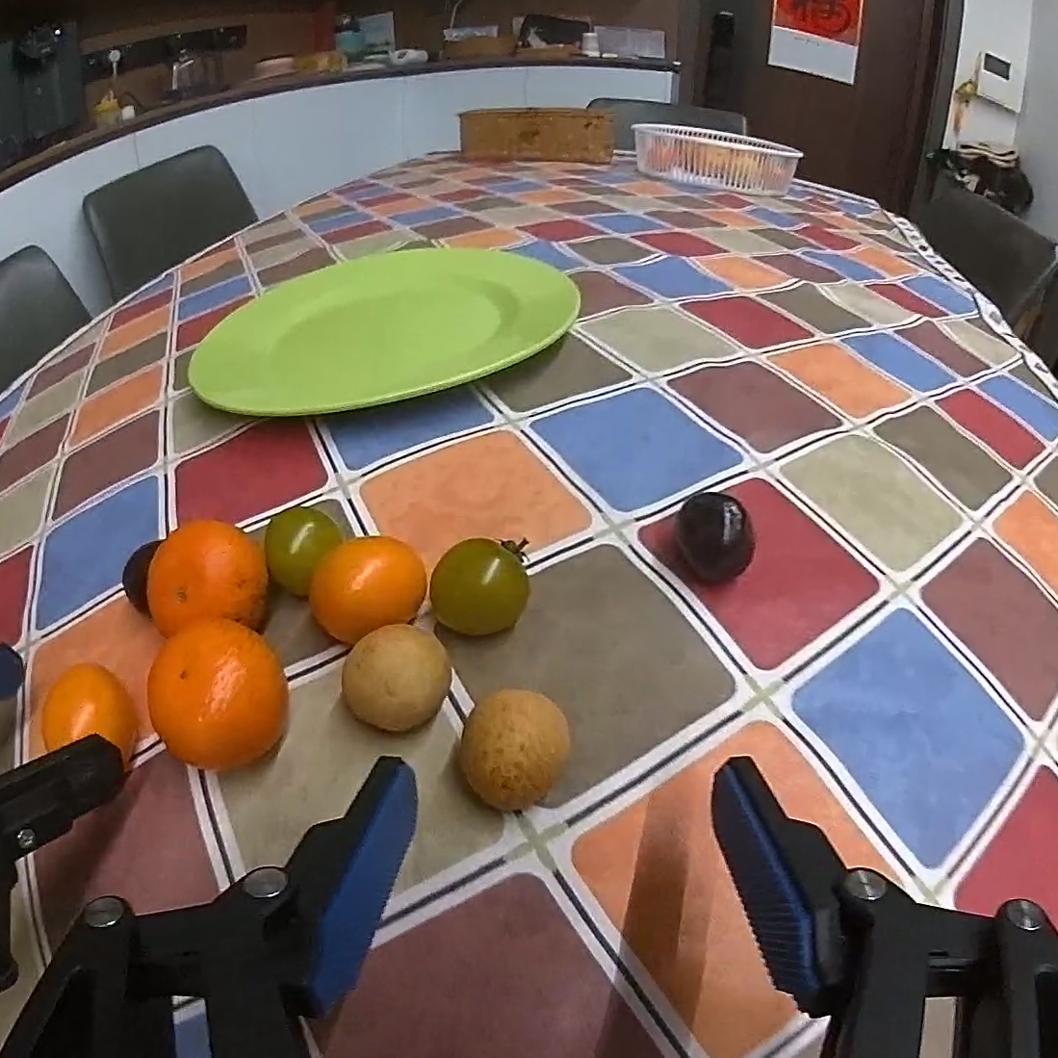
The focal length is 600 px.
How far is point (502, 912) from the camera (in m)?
0.123
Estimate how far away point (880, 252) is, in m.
0.513
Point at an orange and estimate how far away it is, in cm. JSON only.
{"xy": [216, 683], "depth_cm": 12.3}
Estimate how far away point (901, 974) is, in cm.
5.3
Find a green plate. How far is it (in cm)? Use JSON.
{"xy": [381, 327], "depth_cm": 30.0}
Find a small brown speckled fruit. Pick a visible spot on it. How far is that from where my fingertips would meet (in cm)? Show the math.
Where the fingertips would meet: at (569, 770), depth ≈ 12.9 cm
Small brown speckled fruit: at (515, 744), depth ≈ 12.7 cm
Forward = object depth - fingertip depth = 12.7 - 12.9 = -0.2 cm
Right of the fingertips ≈ -1.2 cm
Down from the fingertips ≈ -0.6 cm
Straight-line distance = √(forward² + right² + down²) = √((-0.2)² + (-1.2)² + (-0.6)²) = 1.4 cm
